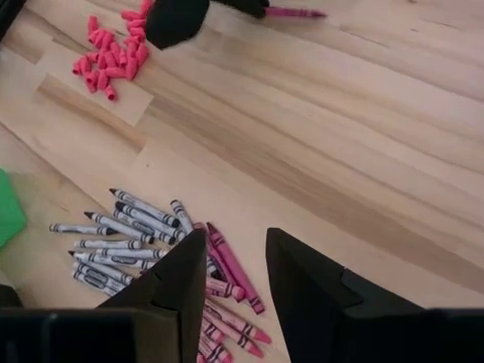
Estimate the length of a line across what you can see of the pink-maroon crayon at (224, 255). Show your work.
Real size ~ 9.0 cm
Endpoints: (206, 224), (259, 312)
Size in pixels = sqrt((259 - 206)**2 + (312 - 224)**2) = 103 px
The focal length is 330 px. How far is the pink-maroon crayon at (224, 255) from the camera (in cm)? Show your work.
Distance = focal length * real size / size in pixels = 330 * 9.0 / 103 = 28.8 cm
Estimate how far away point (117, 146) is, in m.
0.373
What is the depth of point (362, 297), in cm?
6.2
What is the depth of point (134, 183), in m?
0.353
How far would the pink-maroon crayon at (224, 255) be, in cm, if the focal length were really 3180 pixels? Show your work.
Distance = focal length * real size / size in pixels = 3180 * 9.0 / 103 = 277.9 cm
